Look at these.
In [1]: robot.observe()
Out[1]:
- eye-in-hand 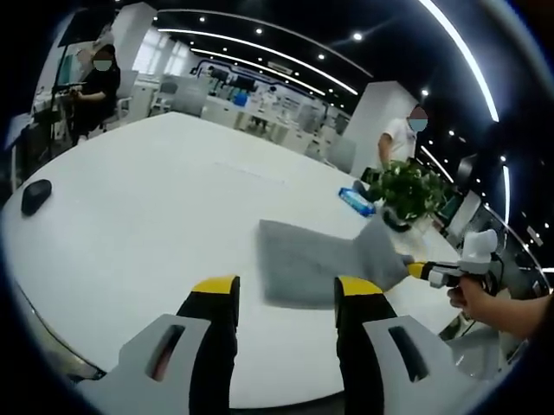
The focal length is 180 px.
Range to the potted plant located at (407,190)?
0.643m
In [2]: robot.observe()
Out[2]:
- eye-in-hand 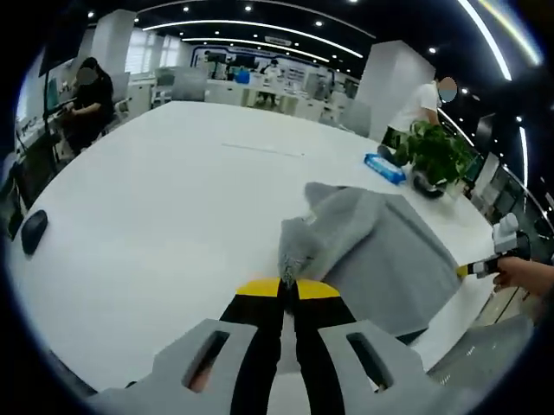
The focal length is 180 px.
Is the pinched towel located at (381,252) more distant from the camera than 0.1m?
Yes
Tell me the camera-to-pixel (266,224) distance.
0.273m
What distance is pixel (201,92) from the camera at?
1.772m
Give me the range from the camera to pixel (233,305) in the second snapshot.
0.078m
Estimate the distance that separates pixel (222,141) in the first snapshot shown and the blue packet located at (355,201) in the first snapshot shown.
0.622m
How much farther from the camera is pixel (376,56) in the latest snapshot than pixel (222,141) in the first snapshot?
1.871m
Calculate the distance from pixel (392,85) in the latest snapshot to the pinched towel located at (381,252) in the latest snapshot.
3.327m
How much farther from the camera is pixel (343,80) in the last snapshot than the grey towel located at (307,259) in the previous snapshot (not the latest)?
4.605m
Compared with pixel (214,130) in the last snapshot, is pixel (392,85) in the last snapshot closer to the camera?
No
